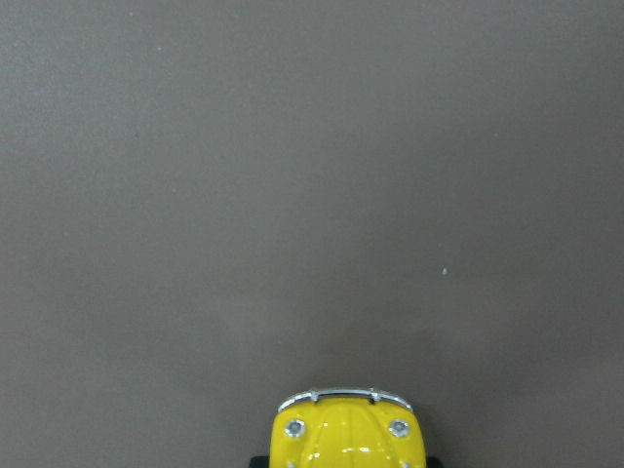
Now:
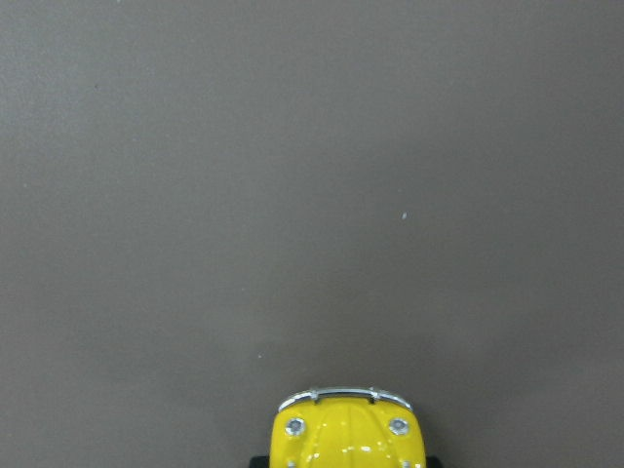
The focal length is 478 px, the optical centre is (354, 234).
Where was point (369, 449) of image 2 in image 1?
moved
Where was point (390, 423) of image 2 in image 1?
moved
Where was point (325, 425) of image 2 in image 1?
moved
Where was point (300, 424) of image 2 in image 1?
moved
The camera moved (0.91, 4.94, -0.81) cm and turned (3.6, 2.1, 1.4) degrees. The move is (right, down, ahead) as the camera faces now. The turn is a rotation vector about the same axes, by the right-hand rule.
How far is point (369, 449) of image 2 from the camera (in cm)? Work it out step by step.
Same point in image 1: it moved, so can't triangulate
Estimated depth: about 13.7 cm
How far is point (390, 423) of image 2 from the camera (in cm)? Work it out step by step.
Same point in image 1: it moved, so can't triangulate
Estimated depth: about 14.4 cm
